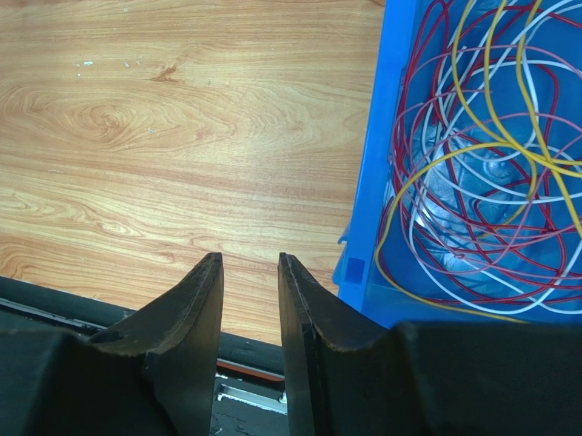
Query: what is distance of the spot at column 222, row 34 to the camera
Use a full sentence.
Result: Looking through the camera, the spot at column 222, row 34 is about 27.4 centimeters away.
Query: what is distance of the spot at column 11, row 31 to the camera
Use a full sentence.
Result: Looking through the camera, the spot at column 11, row 31 is about 31.6 centimeters away.
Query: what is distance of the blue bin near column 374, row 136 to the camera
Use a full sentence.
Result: Looking through the camera, the blue bin near column 374, row 136 is about 15.7 centimeters away.
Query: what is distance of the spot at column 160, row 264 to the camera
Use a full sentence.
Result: Looking through the camera, the spot at column 160, row 264 is about 32.5 centimeters away.
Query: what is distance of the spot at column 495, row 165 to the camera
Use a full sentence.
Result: Looking through the camera, the spot at column 495, row 165 is about 24.4 centimeters away.
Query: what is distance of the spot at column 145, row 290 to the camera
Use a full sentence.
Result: Looking through the camera, the spot at column 145, row 290 is about 33.4 centimeters away.
